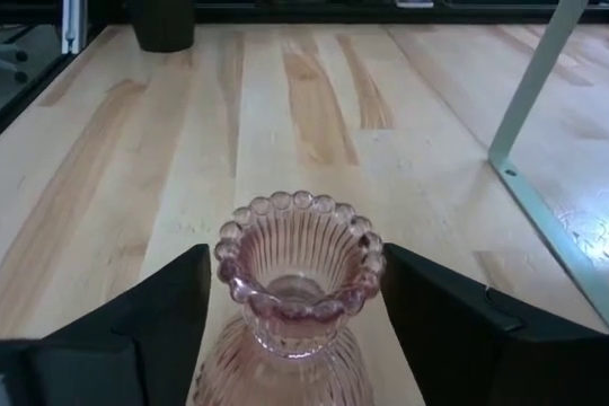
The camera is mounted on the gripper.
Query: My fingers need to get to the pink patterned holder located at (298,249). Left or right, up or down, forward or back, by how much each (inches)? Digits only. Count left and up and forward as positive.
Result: (0.1, 0.3, -0.3)
